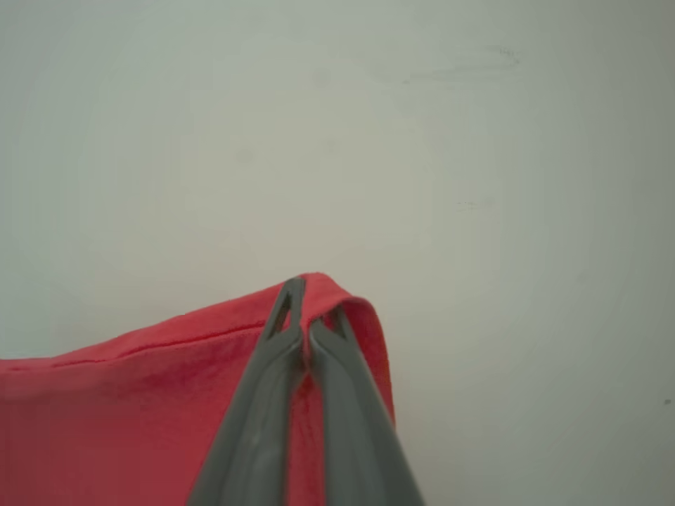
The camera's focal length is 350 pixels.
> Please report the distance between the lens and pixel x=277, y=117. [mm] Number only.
341
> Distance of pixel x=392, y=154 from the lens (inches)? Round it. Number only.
13
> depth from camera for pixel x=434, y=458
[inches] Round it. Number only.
14
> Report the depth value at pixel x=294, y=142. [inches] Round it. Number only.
13
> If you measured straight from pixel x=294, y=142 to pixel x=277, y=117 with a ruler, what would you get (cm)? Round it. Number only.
3
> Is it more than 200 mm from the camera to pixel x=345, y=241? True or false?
True.
